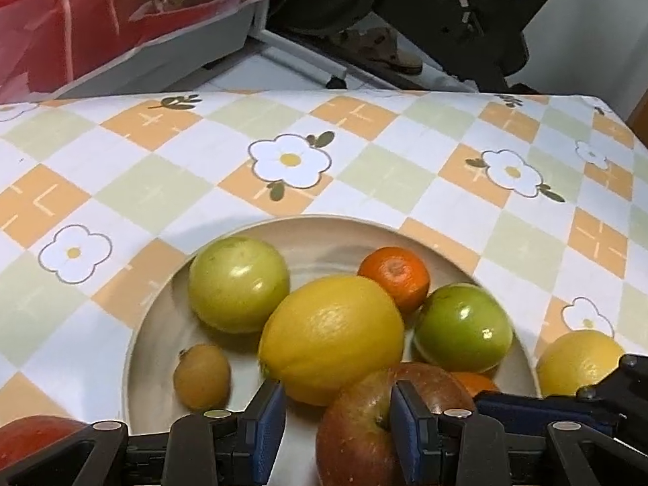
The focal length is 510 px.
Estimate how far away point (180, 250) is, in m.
0.28
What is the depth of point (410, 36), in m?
1.19
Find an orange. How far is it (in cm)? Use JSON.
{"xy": [395, 270], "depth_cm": 25.7}
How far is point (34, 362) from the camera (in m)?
0.22
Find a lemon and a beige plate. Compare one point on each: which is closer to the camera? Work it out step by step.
Lemon: at (336, 330), depth ≈ 20.1 cm
Beige plate: at (317, 246), depth ≈ 27.7 cm
Comparison: 20.1 < 27.7
Answer: lemon
